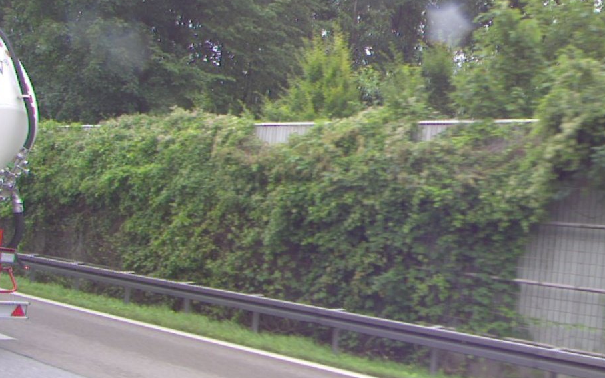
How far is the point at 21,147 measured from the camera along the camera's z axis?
7.67 metres

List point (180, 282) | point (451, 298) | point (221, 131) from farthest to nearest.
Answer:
point (221, 131) > point (180, 282) > point (451, 298)

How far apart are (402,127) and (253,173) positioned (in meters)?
3.48

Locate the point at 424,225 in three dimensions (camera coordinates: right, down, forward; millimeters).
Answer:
(2215, 604, 11823)

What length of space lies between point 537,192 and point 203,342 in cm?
598

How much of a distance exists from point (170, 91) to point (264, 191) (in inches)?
433

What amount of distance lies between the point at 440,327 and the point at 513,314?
4.83 feet

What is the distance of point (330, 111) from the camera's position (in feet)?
53.1

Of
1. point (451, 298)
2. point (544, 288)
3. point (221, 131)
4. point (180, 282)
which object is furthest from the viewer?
point (221, 131)

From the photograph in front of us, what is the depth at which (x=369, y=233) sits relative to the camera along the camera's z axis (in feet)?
41.5

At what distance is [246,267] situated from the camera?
1500 centimetres

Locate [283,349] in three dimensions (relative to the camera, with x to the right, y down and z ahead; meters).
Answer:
(-0.30, 2.57, 11.06)

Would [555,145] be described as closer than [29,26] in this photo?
No

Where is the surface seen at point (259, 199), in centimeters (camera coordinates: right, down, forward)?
(-87, 22, 1466)

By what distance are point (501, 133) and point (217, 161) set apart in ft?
22.6

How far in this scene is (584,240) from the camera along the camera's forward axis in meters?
10.4

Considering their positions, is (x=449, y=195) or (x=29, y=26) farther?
(x=449, y=195)

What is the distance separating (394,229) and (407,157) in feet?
4.34

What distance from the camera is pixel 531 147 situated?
9898mm

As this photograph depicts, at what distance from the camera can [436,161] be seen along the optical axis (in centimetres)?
1172

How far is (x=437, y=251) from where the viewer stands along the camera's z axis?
11.9 metres

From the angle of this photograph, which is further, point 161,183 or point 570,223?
point 161,183

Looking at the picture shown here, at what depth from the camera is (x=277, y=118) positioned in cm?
1722
